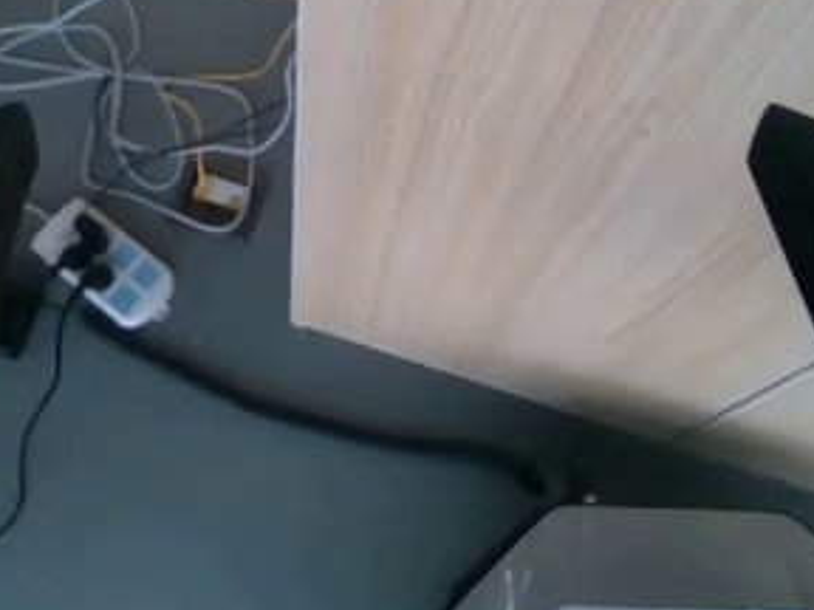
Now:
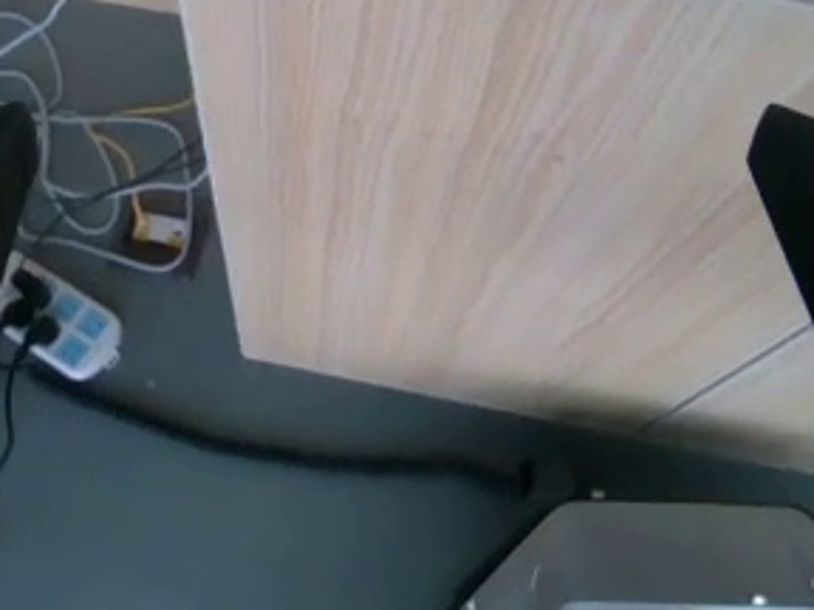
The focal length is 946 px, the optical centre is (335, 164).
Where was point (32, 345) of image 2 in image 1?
[86, 289]
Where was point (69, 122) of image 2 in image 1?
[141, 80]
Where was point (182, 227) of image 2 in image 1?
[241, 191]
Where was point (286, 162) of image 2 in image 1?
[373, 115]
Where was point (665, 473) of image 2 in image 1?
[697, 483]
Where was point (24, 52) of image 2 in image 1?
[104, 8]
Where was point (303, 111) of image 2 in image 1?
[400, 63]
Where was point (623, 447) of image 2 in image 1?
[656, 453]
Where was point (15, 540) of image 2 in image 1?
[53, 475]
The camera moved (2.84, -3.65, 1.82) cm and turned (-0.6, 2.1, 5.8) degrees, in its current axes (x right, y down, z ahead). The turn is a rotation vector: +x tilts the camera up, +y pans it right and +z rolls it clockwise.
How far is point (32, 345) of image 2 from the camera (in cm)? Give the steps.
Match in image 1: (86, 289)
Lens distortion: small
Without the rotation = (86, 289) rotated by (0.6, -2.1, -5.8) degrees = (63, 307)
Parallax in y = 307 − 345 = -38 px
Pixels from centre = 307 − 164 = 143 px
Depth = (focal length × move down − pixels from centre × move ahead) / parallax = (946 × (-3.65) − 143 × 1.82) / (-38) = (-3452.9 − 260.26) / (-38) = -3713.16 / (-38) = 97.7 cm
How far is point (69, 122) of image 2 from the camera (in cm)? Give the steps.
Match in image 1: (141, 80)
Lens distortion: small
Without the rotation = (141, 80) rotated by (0.6, -2.1, -5.8) degrees = (96, 91)
Parallax in y = 91 − 122 = -31 px
Pixels from centre = 91 − 164 = -73 px
Depth = (focal length × move down − pixels from centre × move ahead) / parallax = (946 × (-3.65) − (-73) × 1.82) / (-31) = (-3452.9 − (-132.86)) / (-31) = -3320.04 / (-31) = 107.1 cm
